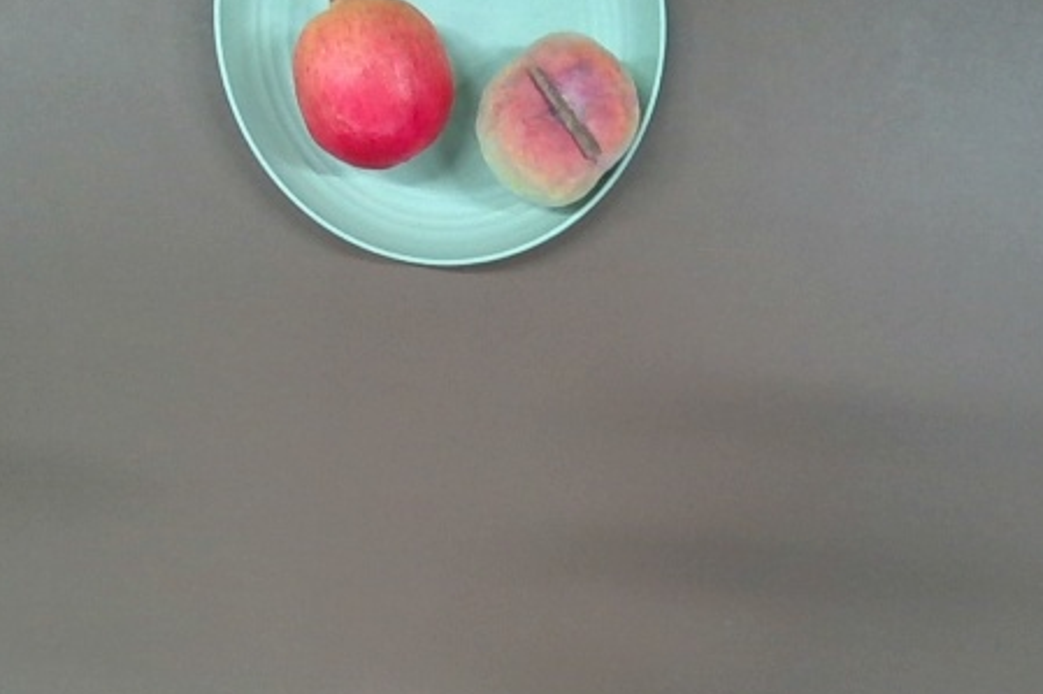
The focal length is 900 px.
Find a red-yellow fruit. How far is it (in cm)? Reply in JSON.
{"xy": [375, 77], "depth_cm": 40.5}
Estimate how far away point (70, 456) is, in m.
0.536
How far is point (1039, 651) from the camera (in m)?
0.599
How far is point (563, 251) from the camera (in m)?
0.509
